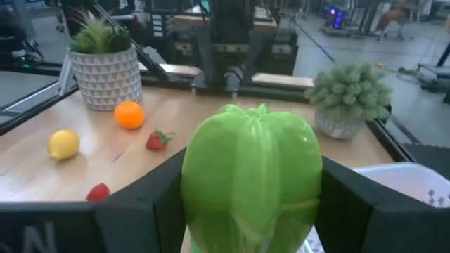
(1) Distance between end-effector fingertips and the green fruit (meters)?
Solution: Approximately 0.04 meters.
